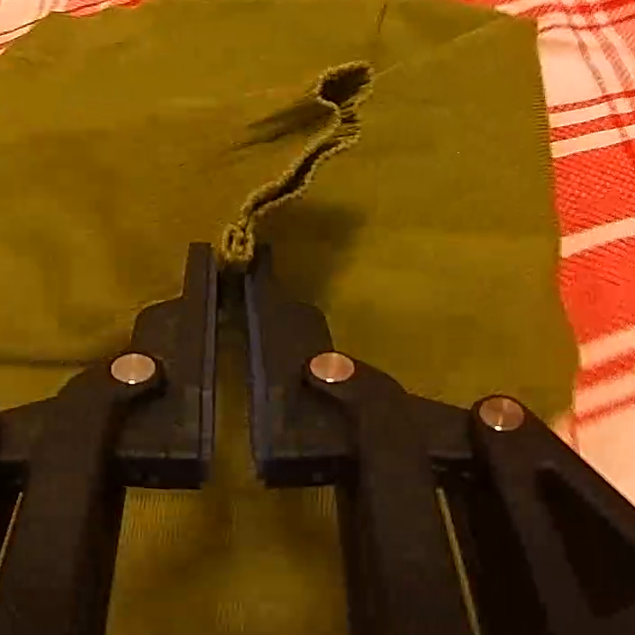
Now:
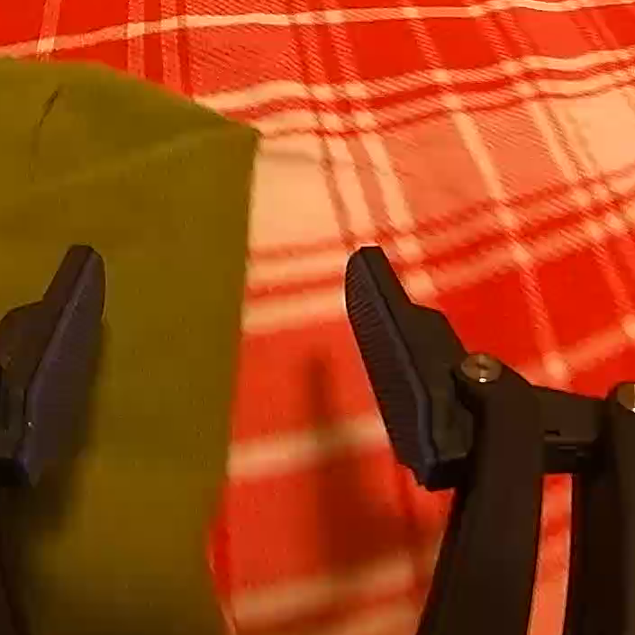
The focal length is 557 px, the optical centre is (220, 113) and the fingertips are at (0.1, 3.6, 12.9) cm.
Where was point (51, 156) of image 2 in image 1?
[392, 50]
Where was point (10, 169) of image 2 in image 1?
[360, 63]
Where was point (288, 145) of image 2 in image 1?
[553, 36]
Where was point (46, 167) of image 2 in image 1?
[385, 58]
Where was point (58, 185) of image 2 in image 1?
[397, 69]
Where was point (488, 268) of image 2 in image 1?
out of view
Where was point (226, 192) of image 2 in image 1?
[522, 62]
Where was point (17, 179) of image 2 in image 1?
[366, 69]
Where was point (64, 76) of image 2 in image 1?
out of view
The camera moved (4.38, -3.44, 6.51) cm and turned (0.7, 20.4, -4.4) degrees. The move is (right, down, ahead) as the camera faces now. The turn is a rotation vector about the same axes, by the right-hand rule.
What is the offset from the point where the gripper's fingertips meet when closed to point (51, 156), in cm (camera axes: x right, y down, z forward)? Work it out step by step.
Same point in image 1: (392, 50)
Lens distortion: too large to triangulate
Depth by eye ≈ 17.0 cm
Right of the camera ≈ -5.3 cm
Down from the camera ≈ 1.4 cm
From the fingertips = (right, down, depth) - fingertips = (-5.3, 1.4, 17.0) - (0.1, 3.6, 12.9) = (-5.4, -2.2, 4.1) cm
If I closed now, would that point be between the fingertips? no
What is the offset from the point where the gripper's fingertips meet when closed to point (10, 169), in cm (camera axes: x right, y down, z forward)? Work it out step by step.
Same point in image 1: (360, 63)
Lens distortion: too large to triangulate
Depth by eye ≈ 16.8 cm
Right of the camera ≈ -6.7 cm
Down from the camera ≈ 1.8 cm
From the fingertips = (right, down, depth) - fingertips = (-6.7, 1.8, 16.8) - (0.1, 3.6, 12.9) = (-6.8, -1.8, 3.9) cm
If I closed now, would that point be between the fingertips? no
